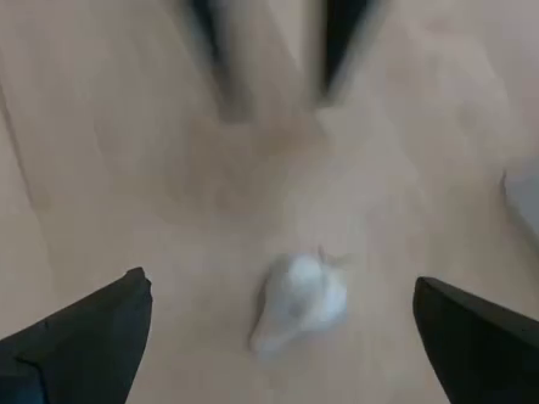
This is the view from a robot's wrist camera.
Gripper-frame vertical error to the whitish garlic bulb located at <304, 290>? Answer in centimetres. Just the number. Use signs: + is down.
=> 4.8
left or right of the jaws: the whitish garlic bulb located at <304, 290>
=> right
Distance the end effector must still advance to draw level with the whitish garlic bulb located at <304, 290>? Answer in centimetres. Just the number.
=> 8.1
